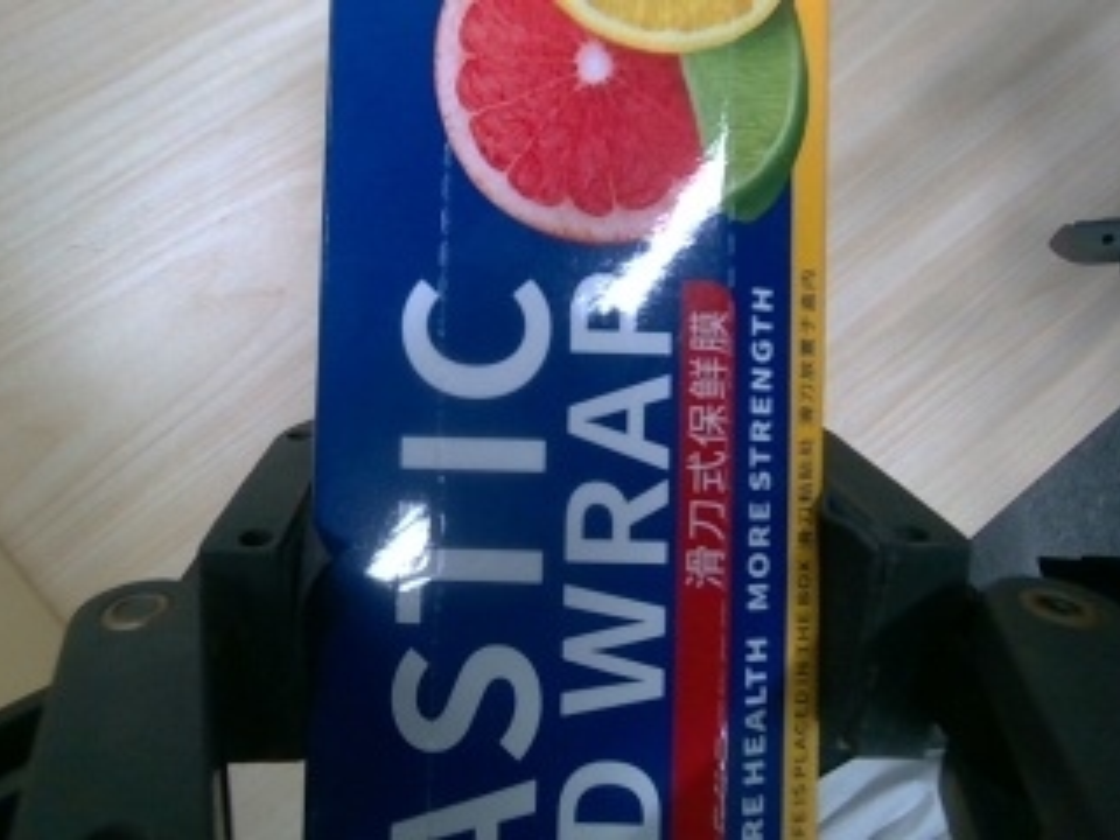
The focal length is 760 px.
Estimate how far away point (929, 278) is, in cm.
30.3
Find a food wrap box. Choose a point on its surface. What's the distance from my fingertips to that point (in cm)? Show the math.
Where the fingertips would meet: at (537, 470), depth ~ 11.4 cm
Food wrap box: at (568, 474), depth ~ 7.7 cm
Forward = object depth - fingertip depth = 7.7 - 11.4 = -3.7 cm
Right of the fingertips ~ 0.0 cm
Down from the fingertips ~ -0.2 cm
Straight-line distance = sqrt(forward**2 + right**2 + down**2) = sqrt((-3.7)**2 + 0.0**2 + (-0.2)**2) = 3.7 cm
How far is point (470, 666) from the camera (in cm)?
7.6
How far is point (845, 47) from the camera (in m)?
0.286
